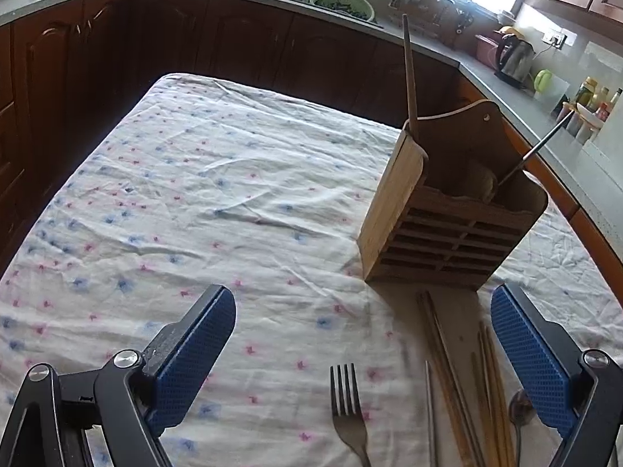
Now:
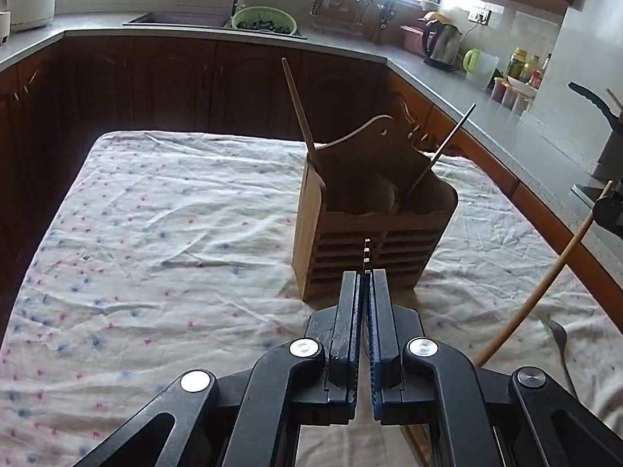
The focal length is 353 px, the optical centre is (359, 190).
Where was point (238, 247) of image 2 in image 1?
[302, 211]
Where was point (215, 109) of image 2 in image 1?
[279, 81]
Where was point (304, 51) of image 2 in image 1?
[378, 40]
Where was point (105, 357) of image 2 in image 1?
[129, 302]
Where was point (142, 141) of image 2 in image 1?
[209, 87]
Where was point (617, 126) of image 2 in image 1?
out of view
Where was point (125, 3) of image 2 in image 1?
out of view
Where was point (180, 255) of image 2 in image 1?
[237, 207]
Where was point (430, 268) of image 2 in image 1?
[496, 273]
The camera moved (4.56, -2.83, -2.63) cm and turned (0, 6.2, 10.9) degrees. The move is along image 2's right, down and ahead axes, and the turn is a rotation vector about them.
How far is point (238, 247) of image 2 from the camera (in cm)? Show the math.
Match in image 1: (302, 211)
Lens distortion: too large to triangulate
Estimated depth ≈ 38.6 cm
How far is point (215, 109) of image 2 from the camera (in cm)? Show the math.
Match in image 1: (279, 81)
Lens distortion: too large to triangulate
Estimated depth ≈ 133.3 cm
